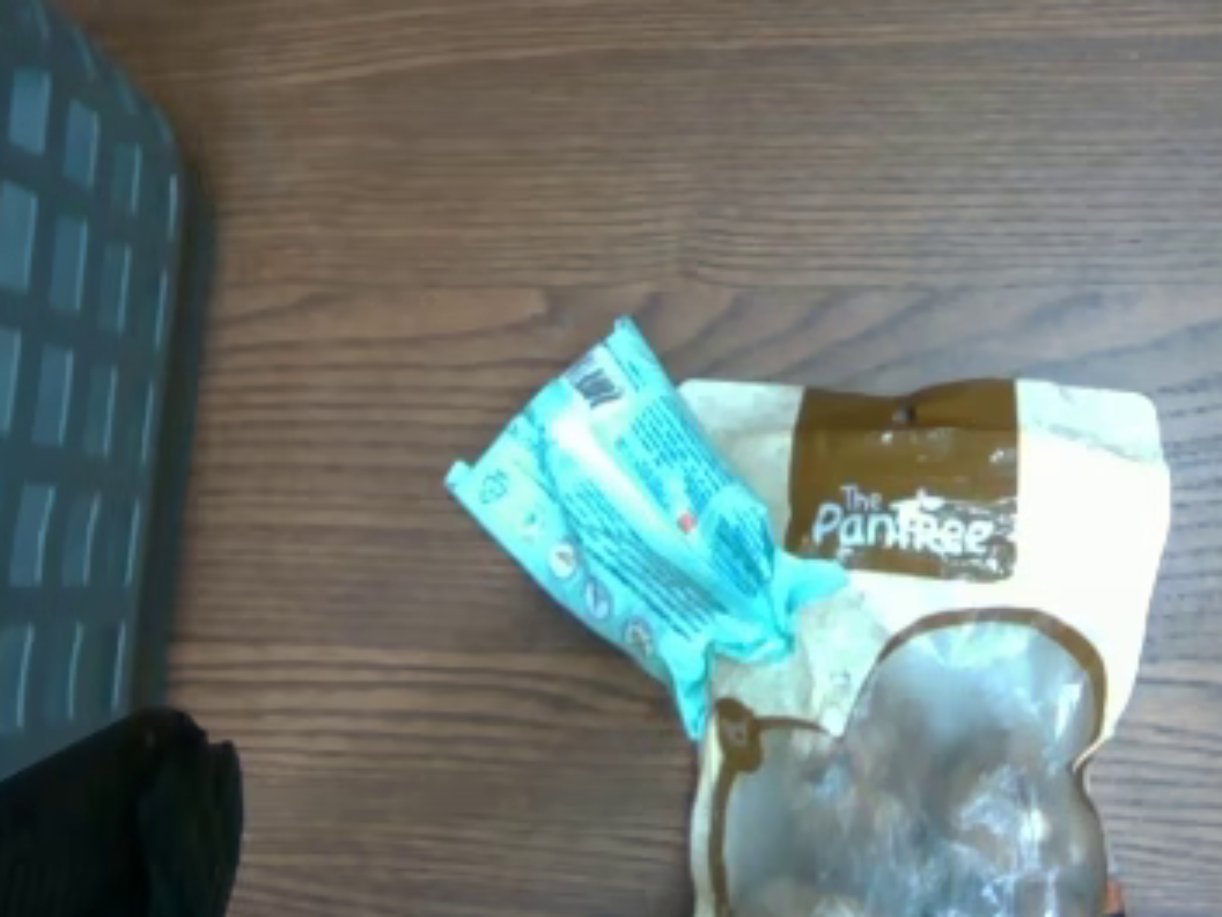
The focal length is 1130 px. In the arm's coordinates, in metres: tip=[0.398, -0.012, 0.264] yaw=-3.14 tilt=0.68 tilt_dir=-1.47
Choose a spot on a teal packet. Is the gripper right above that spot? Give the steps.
Teal packet: at (602, 494)
Where the gripper would land: (815, 675)
Offset right in the image ≈ -0.062 m
Offset up in the image ≈ 0.051 m
Image right, in the arm's axes = (cos(yaw), sin(yaw)) = (cos(-3.14), sin(-3.14)) = (-1.000, -0.002)
Image up, in the arm's axes = (-sin(yaw), cos(yaw)) = (0.002, -1.000)
Move = offset right × image right + offset up × image up = -0.062 × (-1.000, -0.002) + 0.051 × (0.002, -1.000) = (0.062, -0.051) m
Target = tip + move = (0.398, -0.012) + (0.062, -0.051) = (0.460, -0.063) m
Distance to move = √(0.062² + (-0.051)²) = 0.080 m
Lined up (within 0.02 m)? 0.080 ≥ 0.02, so no
